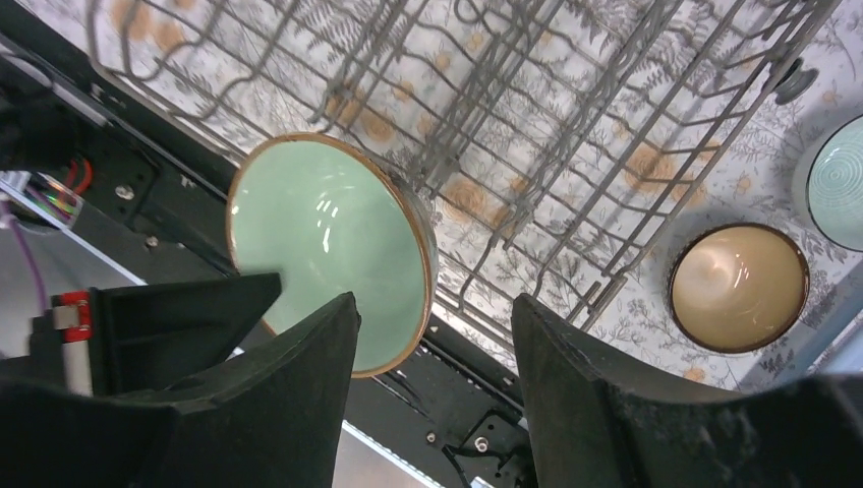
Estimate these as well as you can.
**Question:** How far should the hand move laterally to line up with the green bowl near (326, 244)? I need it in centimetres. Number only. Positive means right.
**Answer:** -6.0

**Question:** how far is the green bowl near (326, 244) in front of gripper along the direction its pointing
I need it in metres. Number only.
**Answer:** 0.076

